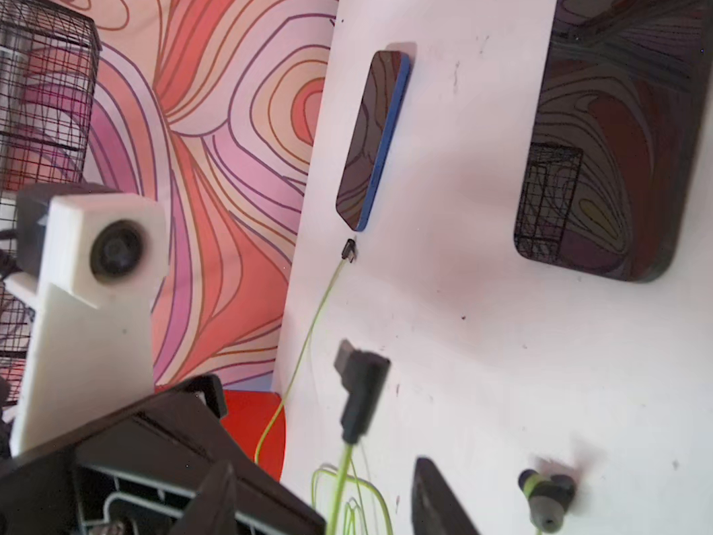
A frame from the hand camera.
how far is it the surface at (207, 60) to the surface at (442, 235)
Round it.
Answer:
About 45 cm.
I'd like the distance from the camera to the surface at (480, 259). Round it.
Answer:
About 26 cm.
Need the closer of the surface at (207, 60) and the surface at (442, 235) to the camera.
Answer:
The surface at (442, 235).
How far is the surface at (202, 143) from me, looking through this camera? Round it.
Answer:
About 59 cm.
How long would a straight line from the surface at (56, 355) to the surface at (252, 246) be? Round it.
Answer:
About 49 cm.
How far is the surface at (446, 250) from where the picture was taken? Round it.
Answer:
About 30 cm.
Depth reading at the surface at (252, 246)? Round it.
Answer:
About 63 cm.
